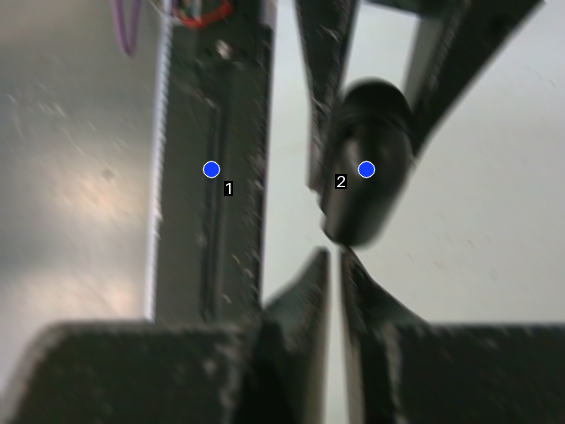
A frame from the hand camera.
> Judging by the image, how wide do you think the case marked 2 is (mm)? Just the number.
26
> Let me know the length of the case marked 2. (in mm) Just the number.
57
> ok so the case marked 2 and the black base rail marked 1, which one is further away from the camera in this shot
black base rail
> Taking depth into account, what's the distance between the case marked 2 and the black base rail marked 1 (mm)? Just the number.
345
